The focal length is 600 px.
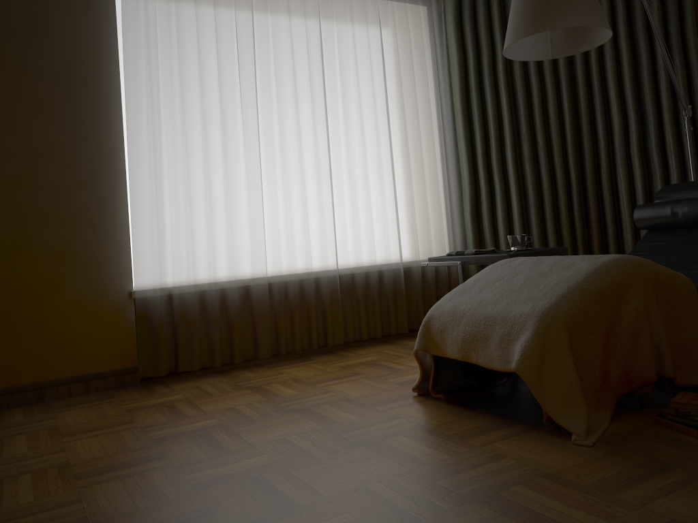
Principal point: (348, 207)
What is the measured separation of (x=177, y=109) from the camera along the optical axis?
321cm

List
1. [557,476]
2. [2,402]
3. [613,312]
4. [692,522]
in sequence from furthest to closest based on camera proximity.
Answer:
1. [2,402]
2. [613,312]
3. [557,476]
4. [692,522]

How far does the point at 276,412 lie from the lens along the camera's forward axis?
7.66 feet

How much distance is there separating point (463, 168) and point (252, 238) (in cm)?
156

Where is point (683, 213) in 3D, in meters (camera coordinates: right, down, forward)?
(1.55, 0.03, 2.80)

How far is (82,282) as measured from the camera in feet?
9.77

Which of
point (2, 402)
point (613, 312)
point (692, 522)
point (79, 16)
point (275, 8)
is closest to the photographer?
point (692, 522)

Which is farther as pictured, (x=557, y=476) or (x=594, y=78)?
(x=594, y=78)

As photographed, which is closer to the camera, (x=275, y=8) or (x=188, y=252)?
(x=188, y=252)

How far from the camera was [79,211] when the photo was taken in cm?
300

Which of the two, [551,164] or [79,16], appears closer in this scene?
[79,16]

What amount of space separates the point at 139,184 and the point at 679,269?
259 cm

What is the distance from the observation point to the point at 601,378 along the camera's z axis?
1927mm

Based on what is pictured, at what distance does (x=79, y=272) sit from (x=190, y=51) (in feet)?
4.28

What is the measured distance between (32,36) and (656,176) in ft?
11.8

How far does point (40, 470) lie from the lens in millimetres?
1890

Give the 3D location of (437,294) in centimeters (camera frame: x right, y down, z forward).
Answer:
(58, 57, 396)

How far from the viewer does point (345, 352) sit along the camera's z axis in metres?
3.49

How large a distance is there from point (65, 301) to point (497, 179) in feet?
8.68

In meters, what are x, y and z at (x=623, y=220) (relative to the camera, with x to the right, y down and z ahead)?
(1.75, 0.09, 3.83)

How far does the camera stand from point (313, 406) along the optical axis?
93.3 inches

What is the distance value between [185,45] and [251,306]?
58.2 inches

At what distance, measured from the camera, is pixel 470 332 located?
209cm
